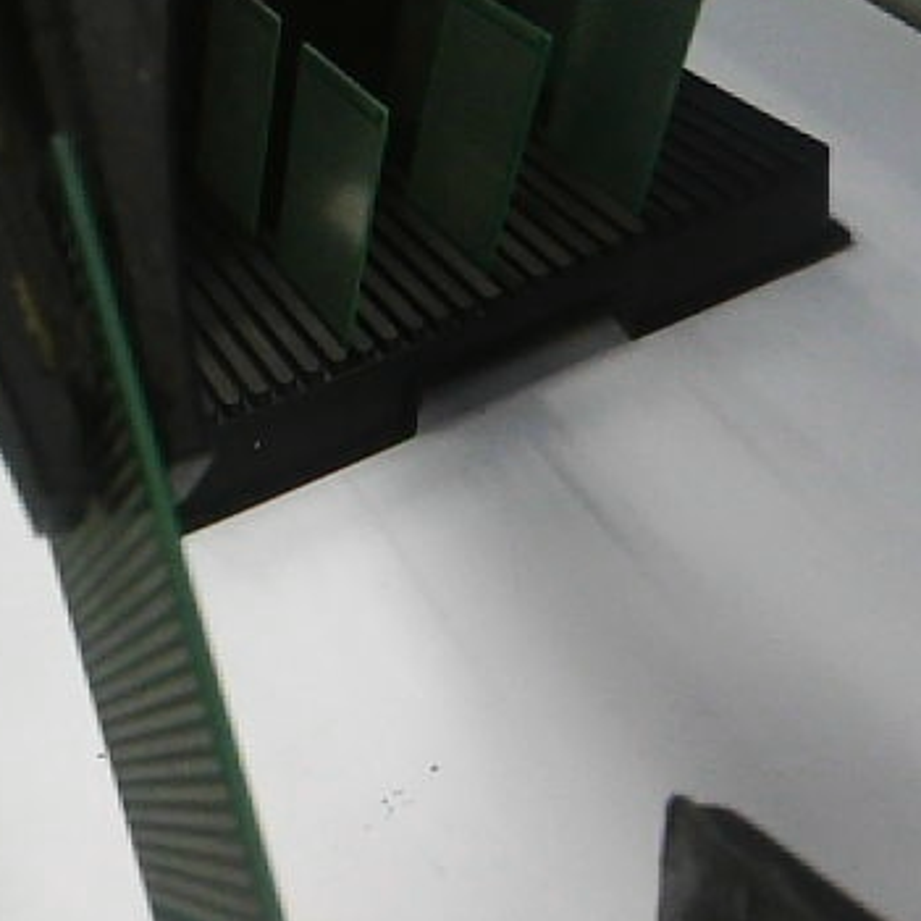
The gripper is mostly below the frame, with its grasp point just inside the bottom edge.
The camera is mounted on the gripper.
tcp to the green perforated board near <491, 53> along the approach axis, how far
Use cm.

35.1 cm

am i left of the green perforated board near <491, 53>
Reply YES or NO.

YES

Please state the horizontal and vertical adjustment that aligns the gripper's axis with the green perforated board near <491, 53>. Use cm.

right: 6.0 cm, up: 7.8 cm

